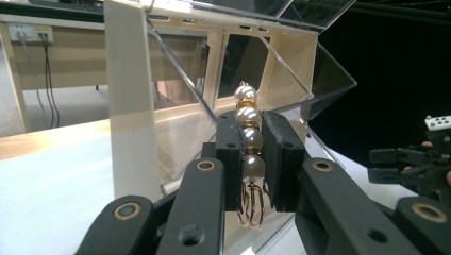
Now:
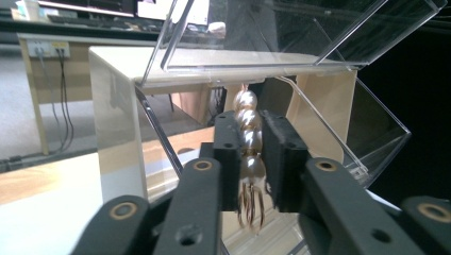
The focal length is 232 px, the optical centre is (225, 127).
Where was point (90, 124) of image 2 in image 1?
[76, 113]
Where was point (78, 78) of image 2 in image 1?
[62, 64]
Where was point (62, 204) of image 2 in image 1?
[63, 160]
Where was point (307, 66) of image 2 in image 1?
[271, 20]
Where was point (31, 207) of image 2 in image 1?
[35, 162]
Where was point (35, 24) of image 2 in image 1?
[15, 5]
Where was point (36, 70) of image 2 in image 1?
[18, 55]
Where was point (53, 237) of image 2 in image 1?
[59, 184]
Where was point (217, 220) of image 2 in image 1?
on the gripper
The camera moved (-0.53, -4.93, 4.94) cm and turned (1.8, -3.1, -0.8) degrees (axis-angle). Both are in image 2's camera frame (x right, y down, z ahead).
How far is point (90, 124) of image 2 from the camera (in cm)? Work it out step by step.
In image 1: (76, 113)
Lens distortion: small
Corrected for the turn = (76, 113) rotated by (-1.8, 3.1, 0.8) degrees = (94, 119)
Parallax in y = 119 - 124 = -5 px, too small to triangulate
Depth ≈ 170.1 cm
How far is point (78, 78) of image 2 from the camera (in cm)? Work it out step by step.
In image 1: (62, 64)
Lens distortion: small
Corrected for the turn = (62, 64) rotated by (-1.8, 3.1, 0.8) degrees = (82, 72)
Parallax in y = 72 - 78 = -6 px, too small to triangulate
Depth ≈ 128.4 cm
